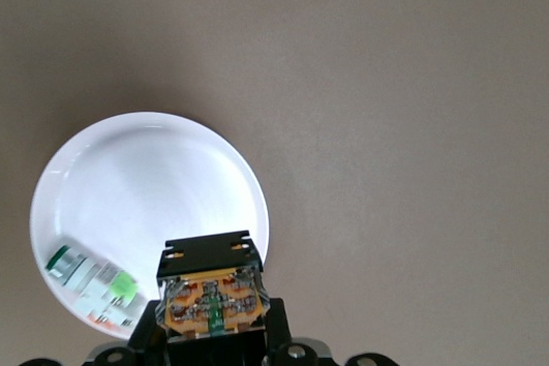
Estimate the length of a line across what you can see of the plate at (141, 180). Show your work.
Actual span: about 17.9 cm
Opposite edges: (40, 270), (241, 156)
Span in pixels = sqrt((241 - 40)^2 + (270 - 156)^2) = 231 px
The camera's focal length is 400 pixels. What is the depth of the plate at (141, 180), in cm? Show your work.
Depth = focal length * actual span / span in pixels = 400 * 17.9 / 231 = 31.0 cm
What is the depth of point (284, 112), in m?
0.317
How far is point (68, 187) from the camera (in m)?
0.317
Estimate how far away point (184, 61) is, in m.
0.310
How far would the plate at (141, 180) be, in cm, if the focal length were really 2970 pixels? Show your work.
Depth = focal length * actual span / span in pixels = 2970 * 17.9 / 231 = 230.1 cm
